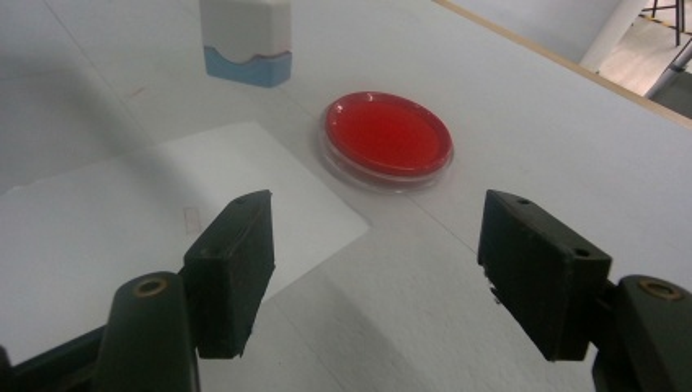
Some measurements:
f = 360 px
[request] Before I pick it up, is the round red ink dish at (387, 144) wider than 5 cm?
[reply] Yes
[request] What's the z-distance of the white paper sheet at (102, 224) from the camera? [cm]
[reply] The white paper sheet at (102, 224) sits about 14.5 cm away.
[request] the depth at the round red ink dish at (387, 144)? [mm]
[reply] 197 mm.
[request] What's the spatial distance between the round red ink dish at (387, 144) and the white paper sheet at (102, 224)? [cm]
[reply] Estimated: 14.0 cm.
